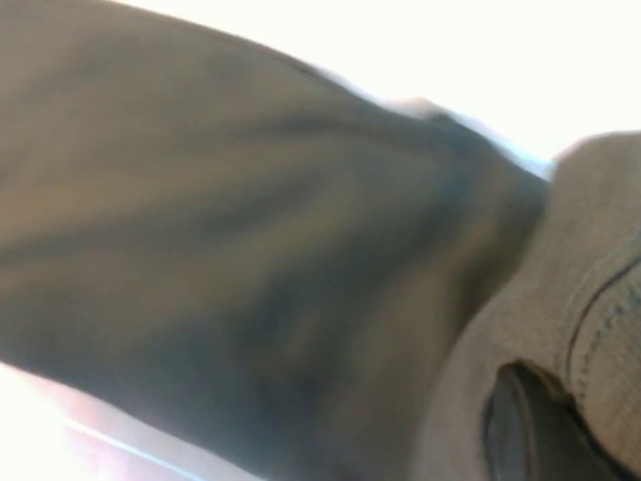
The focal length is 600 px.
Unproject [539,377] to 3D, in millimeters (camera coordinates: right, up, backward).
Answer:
(37, -23, -101)

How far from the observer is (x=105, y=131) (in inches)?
15.22

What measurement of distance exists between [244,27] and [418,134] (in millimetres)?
122

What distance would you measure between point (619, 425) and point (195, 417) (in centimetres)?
30.8

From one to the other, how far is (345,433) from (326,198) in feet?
0.434

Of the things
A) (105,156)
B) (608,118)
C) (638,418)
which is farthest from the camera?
(105,156)

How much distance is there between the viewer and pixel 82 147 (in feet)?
1.277

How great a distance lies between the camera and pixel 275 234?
0.354m

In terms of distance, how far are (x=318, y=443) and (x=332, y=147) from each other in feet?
0.559

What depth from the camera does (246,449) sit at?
0.359 meters

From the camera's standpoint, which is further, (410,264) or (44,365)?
(44,365)

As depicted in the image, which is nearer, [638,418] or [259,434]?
[638,418]

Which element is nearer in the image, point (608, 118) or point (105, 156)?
point (608, 118)

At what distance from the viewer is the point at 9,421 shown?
40.4 centimetres

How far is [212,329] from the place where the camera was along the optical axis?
35.5 centimetres

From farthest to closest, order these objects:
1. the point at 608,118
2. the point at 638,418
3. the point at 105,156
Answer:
the point at 105,156, the point at 608,118, the point at 638,418

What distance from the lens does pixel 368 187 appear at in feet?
1.130

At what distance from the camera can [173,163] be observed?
374 mm

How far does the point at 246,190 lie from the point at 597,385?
282 millimetres

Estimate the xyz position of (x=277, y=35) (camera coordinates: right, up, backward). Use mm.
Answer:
(-25, 120, -358)

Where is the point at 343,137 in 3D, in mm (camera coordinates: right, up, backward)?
(13, 60, -353)

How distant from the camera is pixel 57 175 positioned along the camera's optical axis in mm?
392

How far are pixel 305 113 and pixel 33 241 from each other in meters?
0.192
